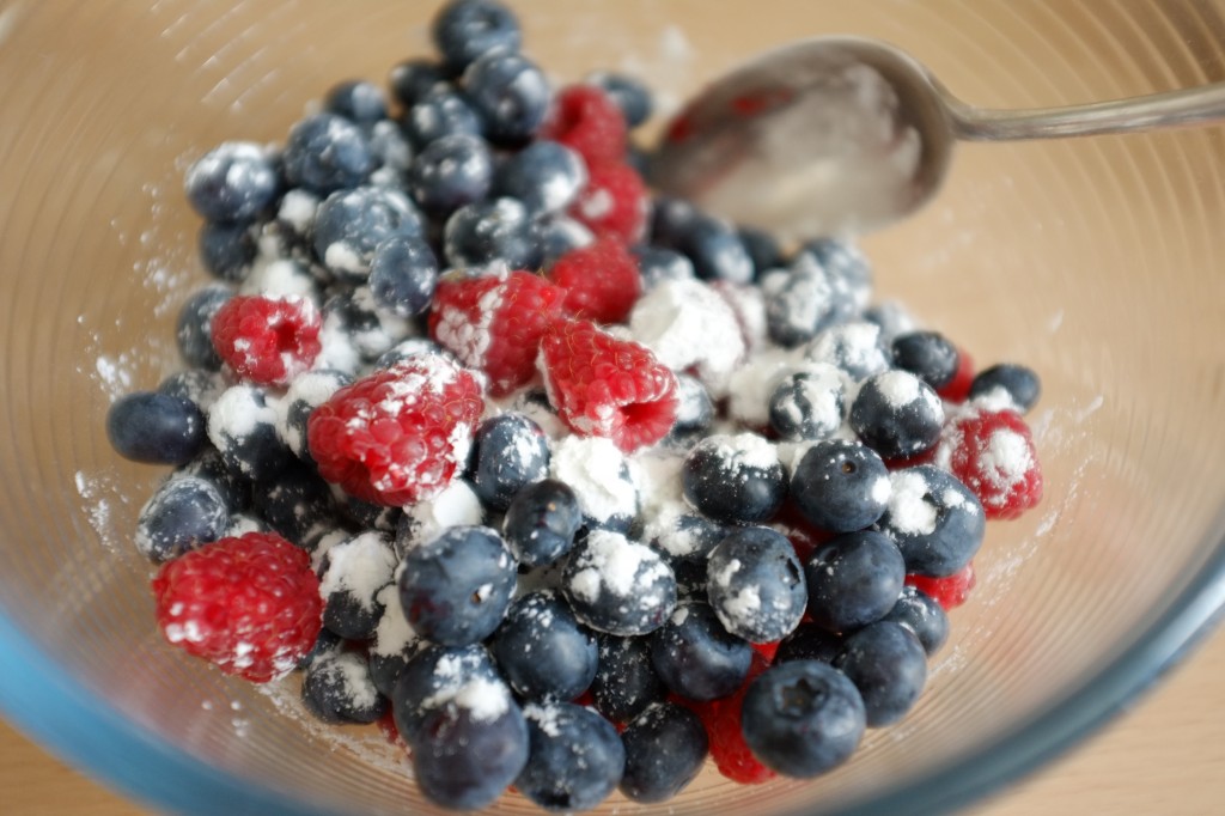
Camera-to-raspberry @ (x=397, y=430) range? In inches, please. Around 6.2 inches
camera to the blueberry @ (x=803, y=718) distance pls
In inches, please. Around 5.7 inches
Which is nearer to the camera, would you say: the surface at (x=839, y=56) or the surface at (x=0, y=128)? The surface at (x=0, y=128)
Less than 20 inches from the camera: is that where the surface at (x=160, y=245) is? Yes
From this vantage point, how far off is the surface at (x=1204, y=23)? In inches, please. Around 7.3 inches
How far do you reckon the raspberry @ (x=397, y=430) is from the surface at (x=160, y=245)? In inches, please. Around 2.8 inches
